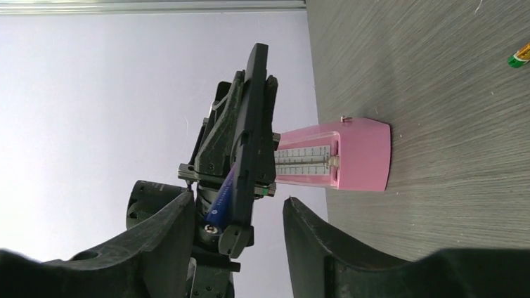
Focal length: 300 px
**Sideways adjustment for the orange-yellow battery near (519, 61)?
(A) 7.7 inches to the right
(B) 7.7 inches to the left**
(A) 7.7 inches to the right

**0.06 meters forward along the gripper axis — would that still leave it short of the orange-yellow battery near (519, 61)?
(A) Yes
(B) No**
(A) Yes

